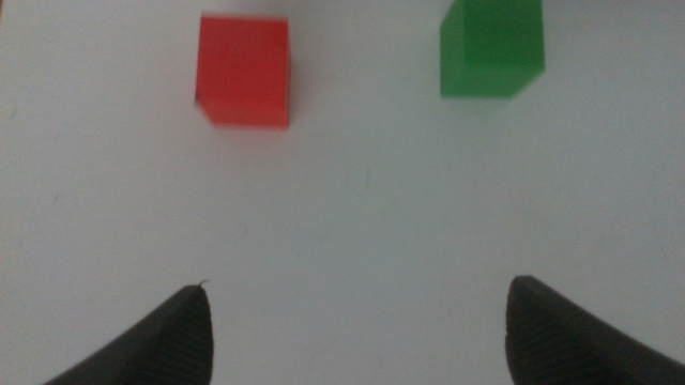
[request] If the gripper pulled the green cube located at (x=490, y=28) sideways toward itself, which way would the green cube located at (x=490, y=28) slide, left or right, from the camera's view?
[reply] Left.
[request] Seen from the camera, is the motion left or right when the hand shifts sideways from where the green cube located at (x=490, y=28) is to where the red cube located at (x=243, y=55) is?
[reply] Left.
